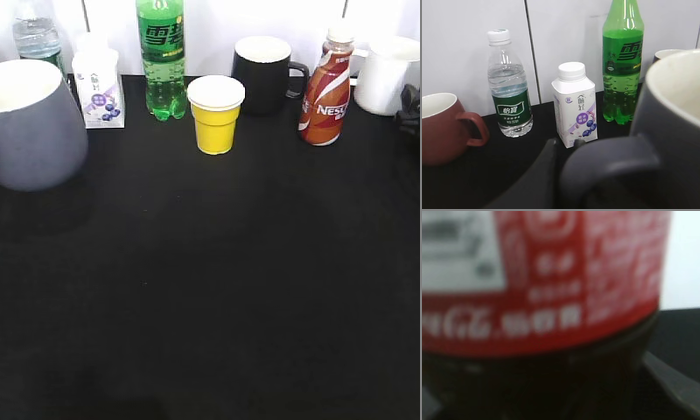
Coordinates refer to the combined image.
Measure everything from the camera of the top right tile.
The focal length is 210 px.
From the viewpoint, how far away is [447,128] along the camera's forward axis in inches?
11.61

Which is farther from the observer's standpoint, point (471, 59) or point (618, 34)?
point (471, 59)

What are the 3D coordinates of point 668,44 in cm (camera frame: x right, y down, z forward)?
(24.5, -12.0, 49.2)

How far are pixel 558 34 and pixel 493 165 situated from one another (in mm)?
252

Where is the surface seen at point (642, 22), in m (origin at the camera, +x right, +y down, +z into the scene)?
(0.115, -0.106, 0.306)

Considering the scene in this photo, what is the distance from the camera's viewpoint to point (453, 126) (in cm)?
30.0

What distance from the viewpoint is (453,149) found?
1.004 ft

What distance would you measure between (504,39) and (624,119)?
0.23m

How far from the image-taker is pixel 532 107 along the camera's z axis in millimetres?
436

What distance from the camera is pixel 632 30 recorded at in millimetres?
297

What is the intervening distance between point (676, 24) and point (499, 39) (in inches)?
15.43

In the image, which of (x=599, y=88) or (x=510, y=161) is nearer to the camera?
(x=510, y=161)

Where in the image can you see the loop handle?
[609,161]

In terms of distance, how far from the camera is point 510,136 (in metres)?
0.35

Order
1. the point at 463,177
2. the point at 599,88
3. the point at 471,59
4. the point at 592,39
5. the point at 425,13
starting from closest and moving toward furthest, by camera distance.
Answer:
the point at 463,177 → the point at 425,13 → the point at 471,59 → the point at 592,39 → the point at 599,88

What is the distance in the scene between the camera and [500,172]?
28.7 centimetres

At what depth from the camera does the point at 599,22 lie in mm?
414

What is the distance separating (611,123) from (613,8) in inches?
7.10
